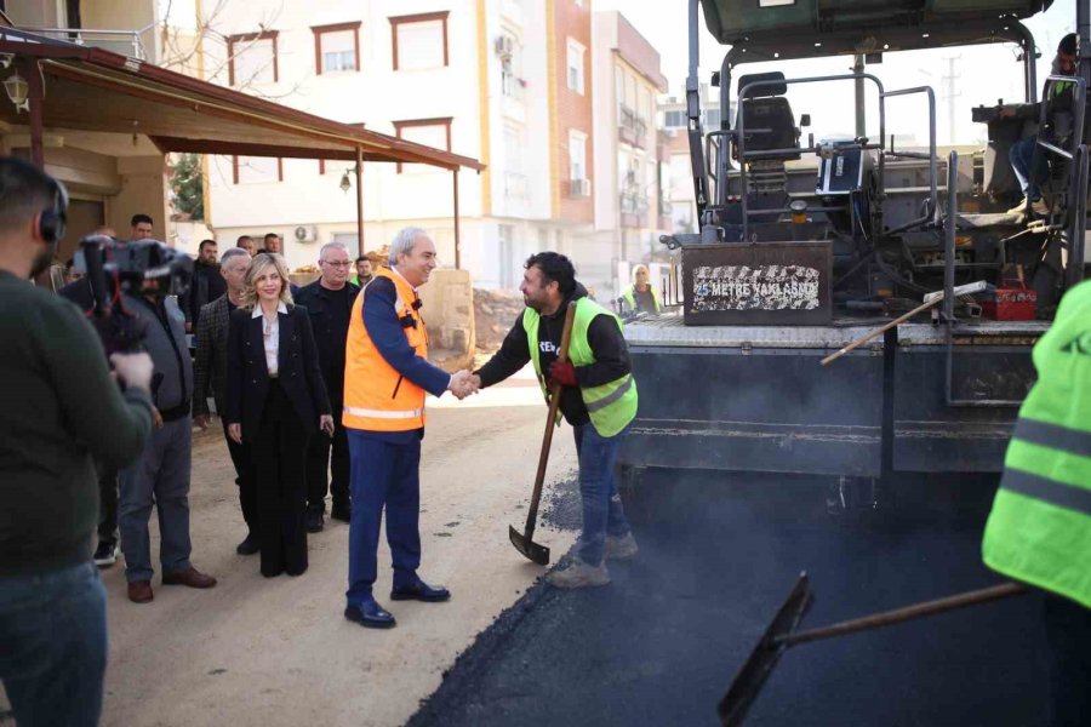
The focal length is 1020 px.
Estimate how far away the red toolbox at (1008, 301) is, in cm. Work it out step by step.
Edges: (979, 301), (1037, 301)
Actual span ≈ 29.3 cm
Span in pixels = 1037 − 979 = 58 px
Depth = focal length × actual span ÷ span in pixels = 1020 × 29.3 ÷ 58 = 515.3 cm
